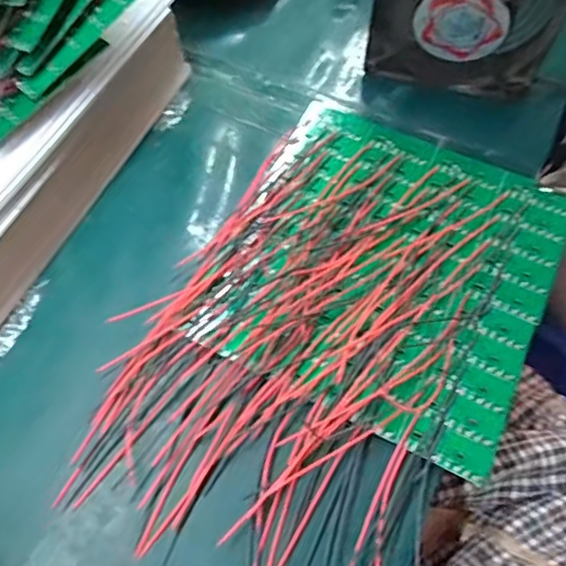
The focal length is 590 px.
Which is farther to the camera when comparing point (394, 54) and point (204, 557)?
point (394, 54)

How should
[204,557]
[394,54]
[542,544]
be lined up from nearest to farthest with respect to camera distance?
[204,557]
[542,544]
[394,54]

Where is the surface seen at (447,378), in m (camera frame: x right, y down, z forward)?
(0.093, 0.053, 0.342)

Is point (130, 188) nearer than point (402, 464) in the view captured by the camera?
No

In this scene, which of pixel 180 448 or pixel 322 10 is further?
pixel 322 10

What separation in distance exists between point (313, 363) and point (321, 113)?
0.187m

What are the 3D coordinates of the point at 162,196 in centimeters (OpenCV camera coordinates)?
(-8.4, -6.1, 40.2)

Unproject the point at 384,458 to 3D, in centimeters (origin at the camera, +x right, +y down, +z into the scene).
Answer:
(5.4, 9.4, 32.7)

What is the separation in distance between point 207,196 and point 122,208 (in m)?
0.060

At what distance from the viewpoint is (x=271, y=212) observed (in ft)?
1.258

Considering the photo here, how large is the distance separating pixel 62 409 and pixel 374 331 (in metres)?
0.185

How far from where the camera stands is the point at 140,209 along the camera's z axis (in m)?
0.396

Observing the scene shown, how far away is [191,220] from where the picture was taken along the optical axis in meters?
0.395

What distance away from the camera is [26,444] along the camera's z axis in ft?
1.071

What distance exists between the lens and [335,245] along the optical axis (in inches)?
14.51

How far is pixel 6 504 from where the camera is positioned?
314mm

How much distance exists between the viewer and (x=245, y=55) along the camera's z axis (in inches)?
17.81

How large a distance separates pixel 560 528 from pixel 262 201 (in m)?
0.281

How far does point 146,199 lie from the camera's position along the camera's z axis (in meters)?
0.400

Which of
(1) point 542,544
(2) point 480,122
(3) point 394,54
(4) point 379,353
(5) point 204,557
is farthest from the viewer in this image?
(2) point 480,122

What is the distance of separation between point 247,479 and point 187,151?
226mm

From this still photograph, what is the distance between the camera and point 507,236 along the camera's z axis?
0.382 metres

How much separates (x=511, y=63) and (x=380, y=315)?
21.3 cm
